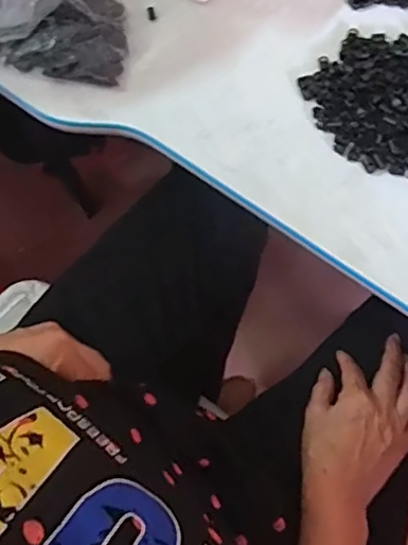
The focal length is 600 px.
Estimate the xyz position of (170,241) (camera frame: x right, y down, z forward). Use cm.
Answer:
(-3.5, -4.0, 66.7)

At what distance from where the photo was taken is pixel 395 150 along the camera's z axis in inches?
20.20

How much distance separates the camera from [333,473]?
1.647ft

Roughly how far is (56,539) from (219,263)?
436 mm

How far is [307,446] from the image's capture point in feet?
1.707

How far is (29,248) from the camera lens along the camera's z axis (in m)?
1.243

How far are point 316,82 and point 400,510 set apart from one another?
15.63 inches

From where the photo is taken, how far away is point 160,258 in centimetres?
66.9

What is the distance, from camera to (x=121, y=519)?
0.275 m

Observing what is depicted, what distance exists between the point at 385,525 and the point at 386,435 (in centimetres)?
9.2

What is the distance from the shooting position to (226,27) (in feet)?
1.902

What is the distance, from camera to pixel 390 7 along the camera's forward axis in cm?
57.3

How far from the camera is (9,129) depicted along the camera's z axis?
959mm

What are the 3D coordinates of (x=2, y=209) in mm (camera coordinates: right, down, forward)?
(-401, -138, 1239)

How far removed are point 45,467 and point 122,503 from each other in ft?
0.120

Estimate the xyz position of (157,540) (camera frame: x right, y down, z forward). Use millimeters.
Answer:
(-18, 108, 274)
